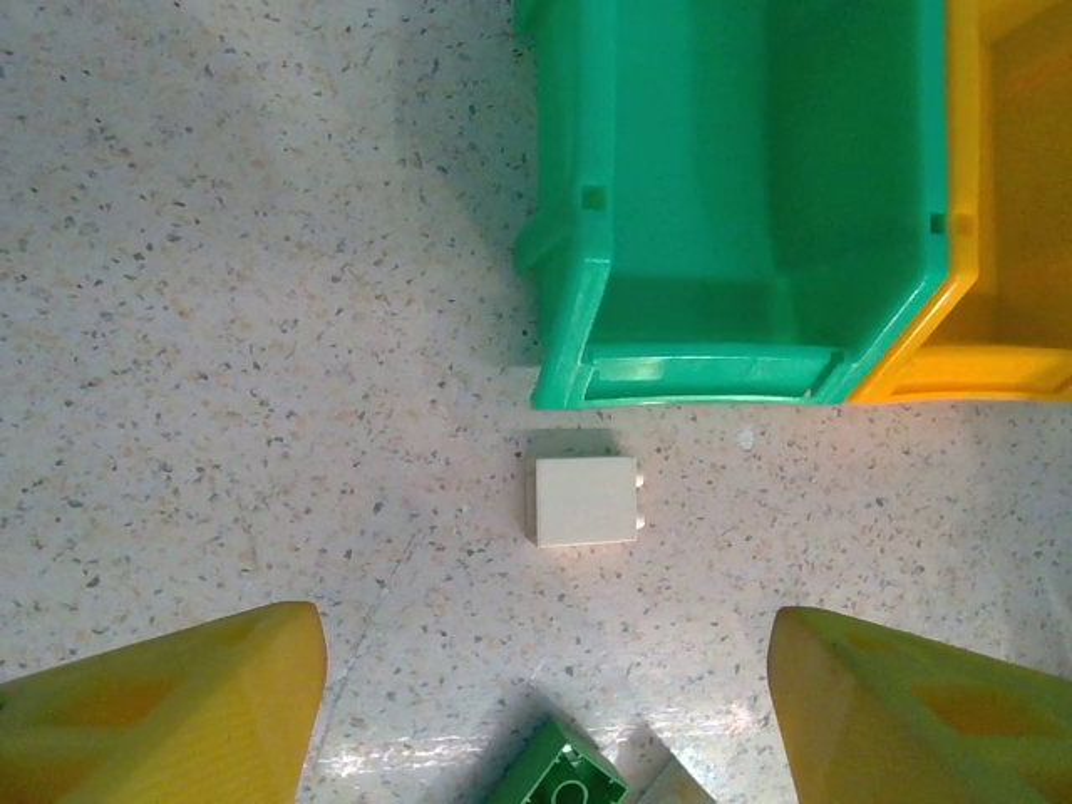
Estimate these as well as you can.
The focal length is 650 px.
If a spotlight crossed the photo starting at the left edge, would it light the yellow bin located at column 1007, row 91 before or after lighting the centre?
after
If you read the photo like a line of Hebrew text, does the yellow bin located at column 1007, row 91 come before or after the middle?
before
